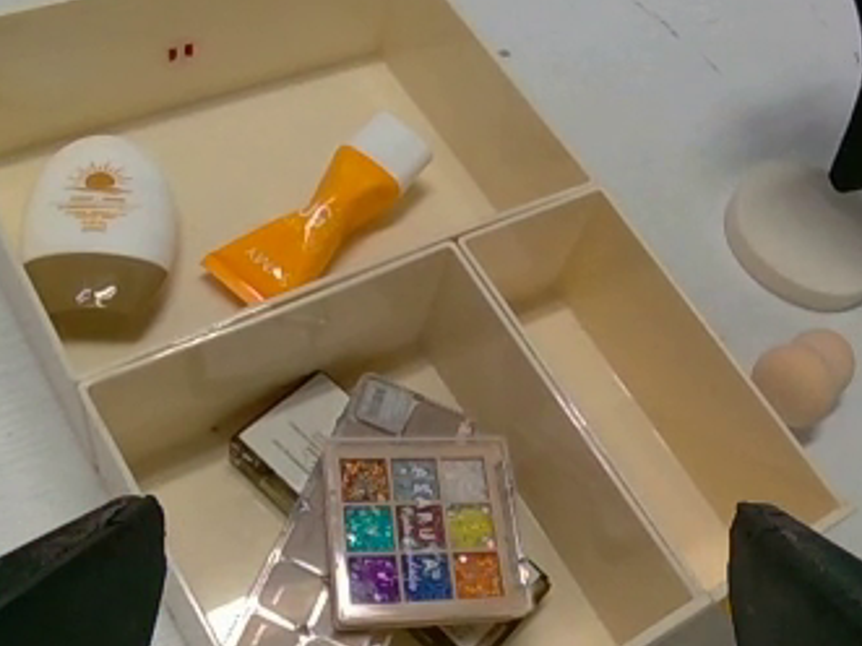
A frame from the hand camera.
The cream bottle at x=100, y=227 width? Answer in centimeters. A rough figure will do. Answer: 6 cm
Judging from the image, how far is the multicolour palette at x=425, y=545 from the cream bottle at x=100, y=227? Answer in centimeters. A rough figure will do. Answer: 19 cm
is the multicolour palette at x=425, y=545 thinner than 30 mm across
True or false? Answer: False
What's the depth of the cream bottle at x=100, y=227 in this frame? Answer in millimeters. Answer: 411 mm
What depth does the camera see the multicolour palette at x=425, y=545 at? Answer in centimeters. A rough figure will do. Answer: 37 cm
